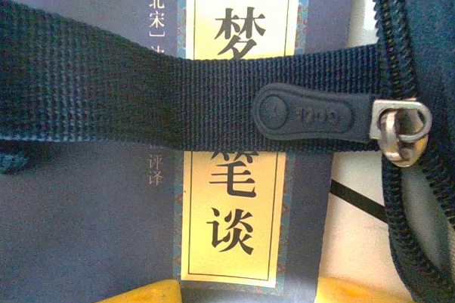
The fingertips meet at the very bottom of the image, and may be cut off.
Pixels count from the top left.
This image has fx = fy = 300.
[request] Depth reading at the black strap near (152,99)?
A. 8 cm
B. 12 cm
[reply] A
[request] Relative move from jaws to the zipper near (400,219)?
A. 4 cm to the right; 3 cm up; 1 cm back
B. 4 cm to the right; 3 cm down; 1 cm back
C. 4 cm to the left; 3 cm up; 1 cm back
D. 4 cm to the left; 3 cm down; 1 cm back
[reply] A
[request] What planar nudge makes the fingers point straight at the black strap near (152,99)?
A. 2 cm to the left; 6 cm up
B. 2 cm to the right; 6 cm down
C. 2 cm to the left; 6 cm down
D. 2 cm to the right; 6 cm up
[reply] A
